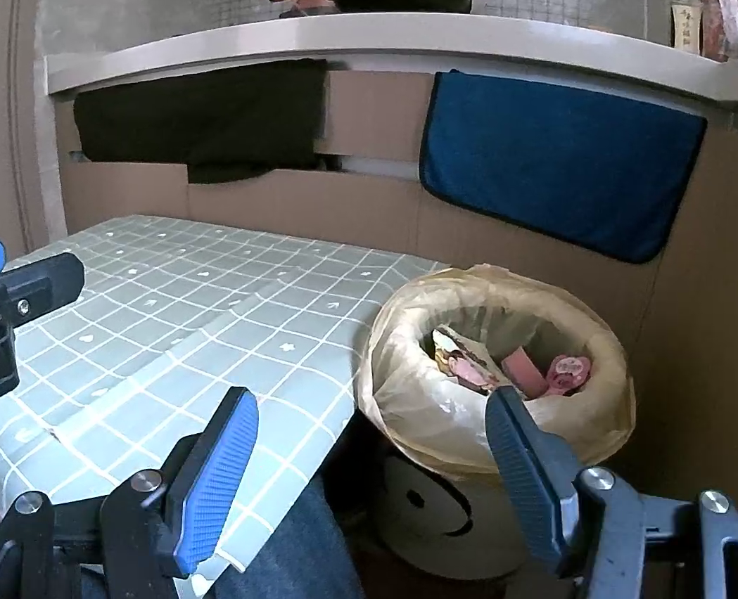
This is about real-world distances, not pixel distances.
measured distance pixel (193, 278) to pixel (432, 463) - 37 centimetres.
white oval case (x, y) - No white oval case in view.
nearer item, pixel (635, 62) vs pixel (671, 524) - Pixel (671, 524).
